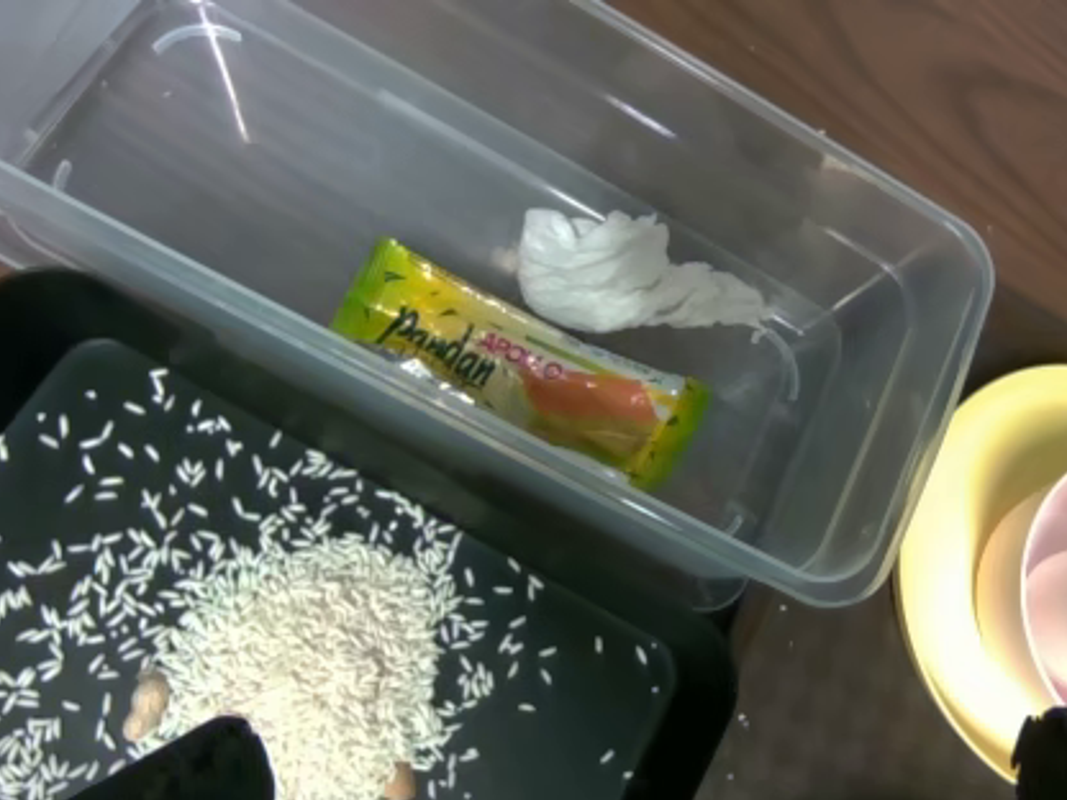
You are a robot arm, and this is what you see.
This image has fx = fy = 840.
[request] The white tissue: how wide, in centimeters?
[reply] about 3.9 cm
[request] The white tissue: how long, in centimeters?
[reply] about 8.3 cm
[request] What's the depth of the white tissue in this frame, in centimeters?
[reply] about 30.3 cm
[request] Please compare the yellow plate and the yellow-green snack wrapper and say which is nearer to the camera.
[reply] the yellow-green snack wrapper
